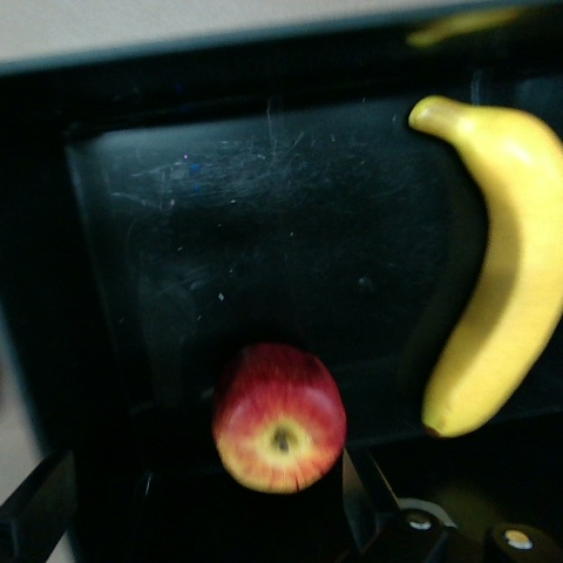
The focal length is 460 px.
Can the hand, opened 4 cm, get around the apple at (279, 415)? (yes/no)
Answer: no
Report the depth value at the apple at (279, 415). Answer in cm. No need to be exact.
Answer: The apple at (279, 415) sits about 21 cm away.
How far does the banana at (522, 167) lie from the point of view of this shot, in cm? No need to be exact.
Answer: Somewhere near 22 cm.
